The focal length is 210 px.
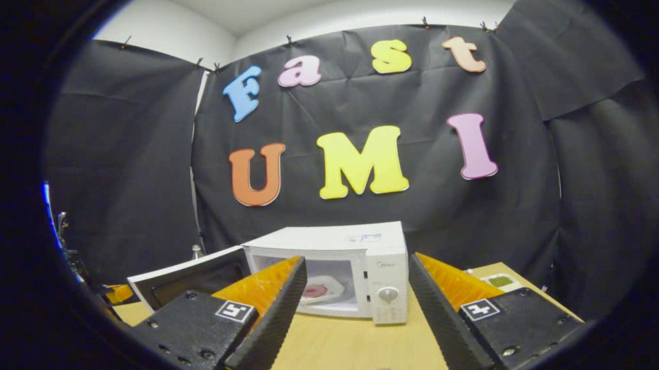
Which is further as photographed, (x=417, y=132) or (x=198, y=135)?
(x=198, y=135)

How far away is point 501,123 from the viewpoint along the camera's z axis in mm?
642

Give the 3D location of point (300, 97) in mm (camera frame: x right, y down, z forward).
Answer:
(-145, -460, 903)

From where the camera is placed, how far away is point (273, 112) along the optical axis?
36.41 inches

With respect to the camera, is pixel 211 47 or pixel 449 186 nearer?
pixel 449 186

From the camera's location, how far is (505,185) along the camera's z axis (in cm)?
63.8

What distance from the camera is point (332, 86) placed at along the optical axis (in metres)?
0.871

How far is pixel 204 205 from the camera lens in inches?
37.46

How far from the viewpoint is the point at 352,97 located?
33.65 inches

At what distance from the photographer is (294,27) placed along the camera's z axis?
4.157 ft

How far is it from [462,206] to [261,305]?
32.01 inches

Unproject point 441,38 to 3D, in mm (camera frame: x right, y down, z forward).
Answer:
(575, -887, 733)

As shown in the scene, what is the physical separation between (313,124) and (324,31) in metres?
0.839

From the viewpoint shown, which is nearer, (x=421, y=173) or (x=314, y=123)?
(x=421, y=173)

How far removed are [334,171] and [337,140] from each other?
147 millimetres

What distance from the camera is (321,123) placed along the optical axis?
88.0cm

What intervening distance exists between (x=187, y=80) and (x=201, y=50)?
0.596 m
